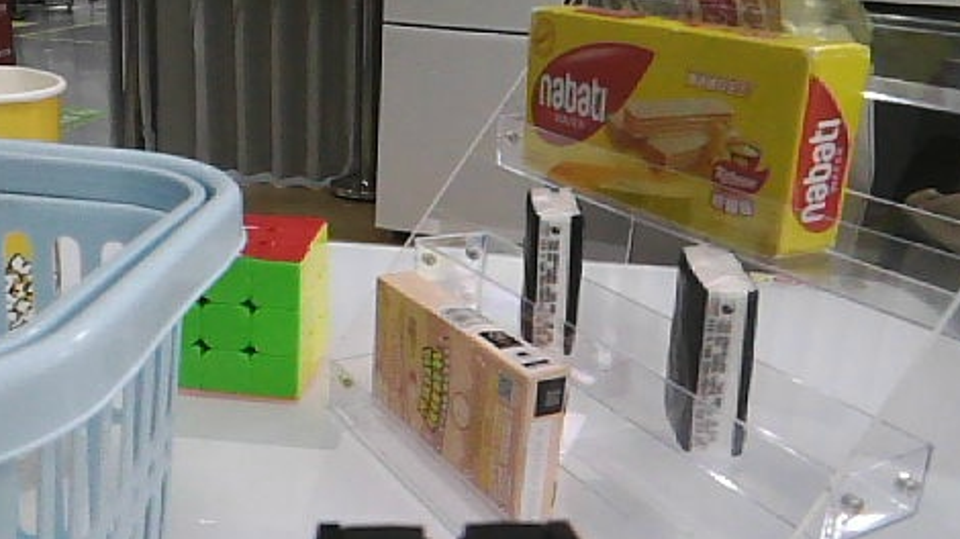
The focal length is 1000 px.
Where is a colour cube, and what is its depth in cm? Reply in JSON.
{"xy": [252, 305], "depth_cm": 58.8}
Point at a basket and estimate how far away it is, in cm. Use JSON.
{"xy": [5, 413], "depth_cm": 19.9}
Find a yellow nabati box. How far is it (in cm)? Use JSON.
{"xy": [689, 117], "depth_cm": 47.1}
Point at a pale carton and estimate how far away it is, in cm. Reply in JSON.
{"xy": [466, 386], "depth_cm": 50.3}
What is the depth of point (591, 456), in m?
0.55
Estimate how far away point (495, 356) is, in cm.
47.7
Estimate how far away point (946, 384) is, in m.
0.70
